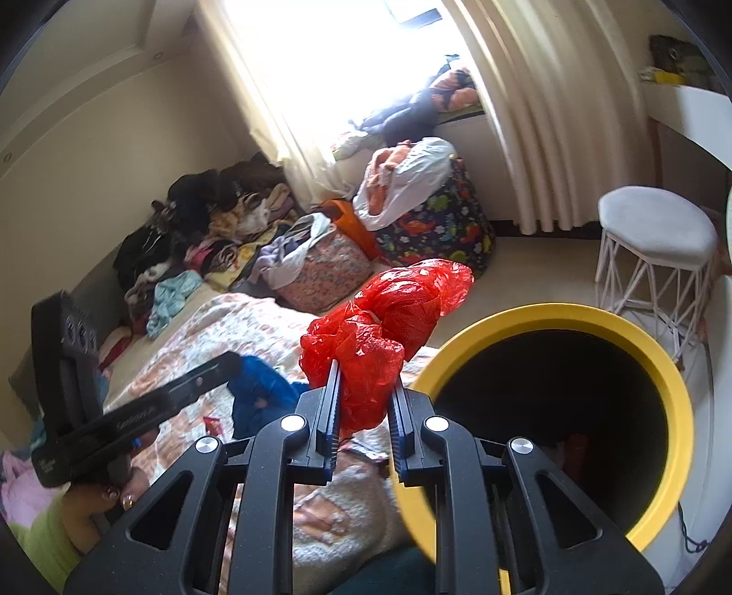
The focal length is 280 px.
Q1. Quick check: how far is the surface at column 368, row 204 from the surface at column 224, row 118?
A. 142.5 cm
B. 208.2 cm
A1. B.

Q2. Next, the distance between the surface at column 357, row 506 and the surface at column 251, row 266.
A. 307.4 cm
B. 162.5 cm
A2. B.

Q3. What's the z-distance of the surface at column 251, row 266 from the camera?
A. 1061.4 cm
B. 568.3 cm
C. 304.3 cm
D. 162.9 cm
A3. D.

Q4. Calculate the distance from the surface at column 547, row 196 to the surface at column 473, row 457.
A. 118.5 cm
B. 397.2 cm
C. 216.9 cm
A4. A.

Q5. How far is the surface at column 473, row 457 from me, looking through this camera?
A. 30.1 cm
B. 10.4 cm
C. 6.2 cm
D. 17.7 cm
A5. C.

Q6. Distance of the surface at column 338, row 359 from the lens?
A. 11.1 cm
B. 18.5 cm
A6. A.

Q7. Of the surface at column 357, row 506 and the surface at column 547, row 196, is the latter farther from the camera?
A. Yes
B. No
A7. A.

